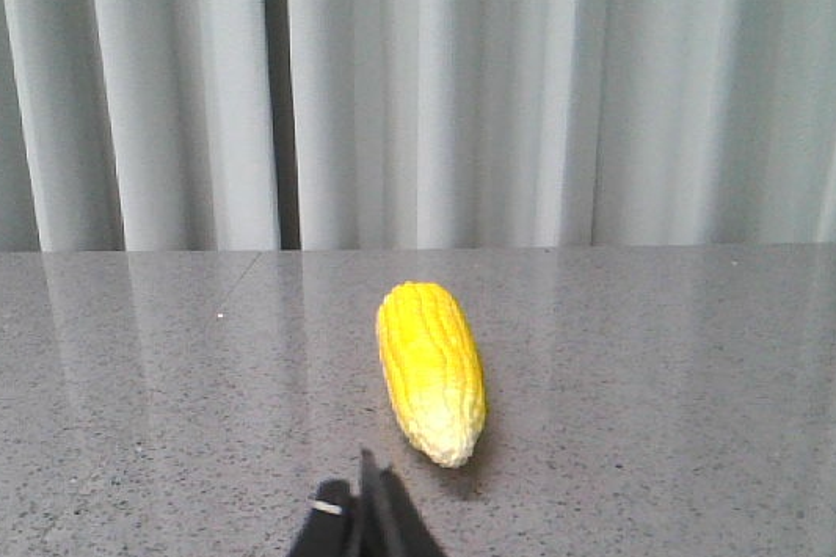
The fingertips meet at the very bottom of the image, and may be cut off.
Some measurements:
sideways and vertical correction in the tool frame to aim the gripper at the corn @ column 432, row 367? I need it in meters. 0.033 m to the right; 0.072 m down.
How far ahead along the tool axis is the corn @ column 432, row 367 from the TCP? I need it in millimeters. 227 mm.
